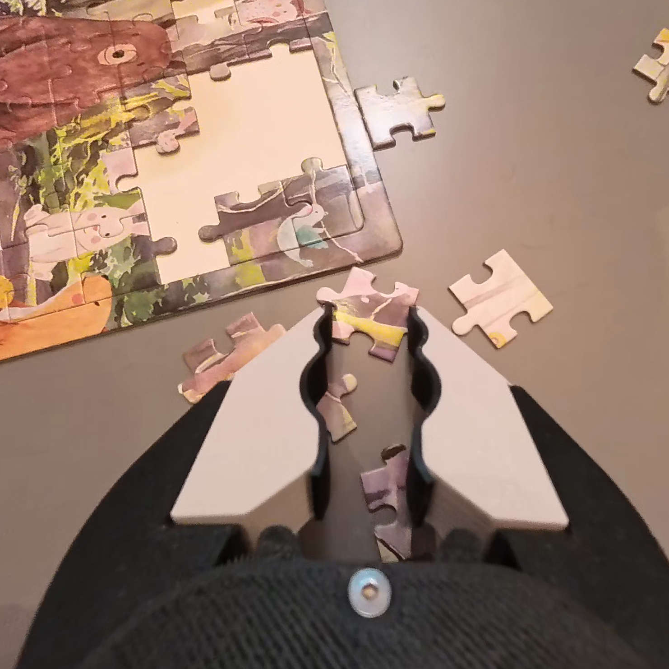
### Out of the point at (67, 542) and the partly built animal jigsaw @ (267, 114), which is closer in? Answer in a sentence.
That would be the point at (67, 542).

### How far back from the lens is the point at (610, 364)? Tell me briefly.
About 141 millimetres from the camera.

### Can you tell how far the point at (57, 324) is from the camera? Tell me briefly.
Estimated at 168 millimetres.

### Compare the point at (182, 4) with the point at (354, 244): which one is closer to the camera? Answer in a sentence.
It looks like the point at (354, 244) is nearer.

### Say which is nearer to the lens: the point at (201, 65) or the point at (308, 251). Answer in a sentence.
The closer one is the point at (308, 251).

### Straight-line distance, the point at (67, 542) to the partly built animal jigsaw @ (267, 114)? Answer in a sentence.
I get 200 millimetres.

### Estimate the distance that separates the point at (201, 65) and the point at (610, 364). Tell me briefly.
roughly 237 millimetres

